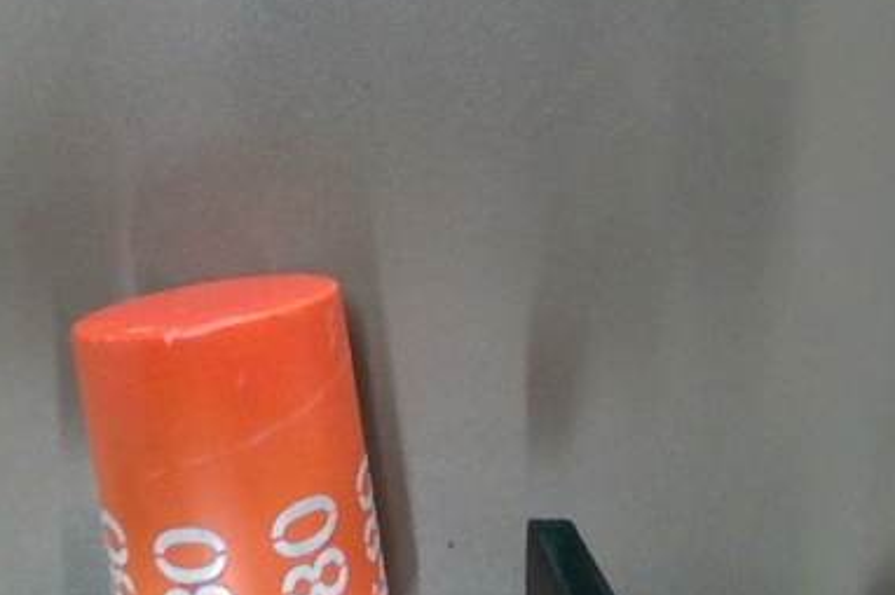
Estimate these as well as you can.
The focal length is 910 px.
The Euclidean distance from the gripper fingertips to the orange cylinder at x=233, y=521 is 0.028 m.
